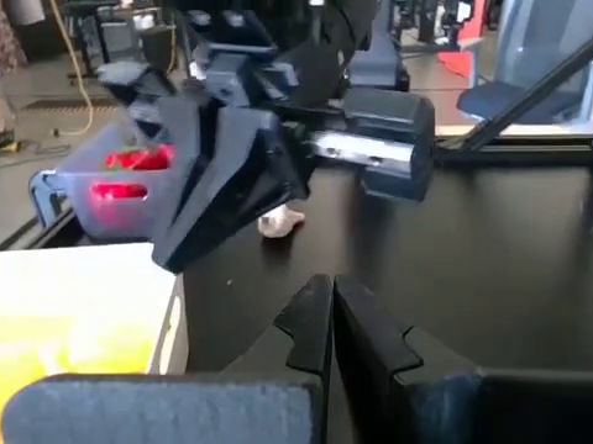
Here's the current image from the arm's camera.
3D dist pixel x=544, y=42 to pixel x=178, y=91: 2.736 meters
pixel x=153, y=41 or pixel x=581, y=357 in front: pixel x=581, y=357
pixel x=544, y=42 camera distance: 2.282 meters
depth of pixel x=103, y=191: 0.416 meters
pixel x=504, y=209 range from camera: 0.472 meters
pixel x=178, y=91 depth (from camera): 0.197 meters
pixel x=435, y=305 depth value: 0.337 meters
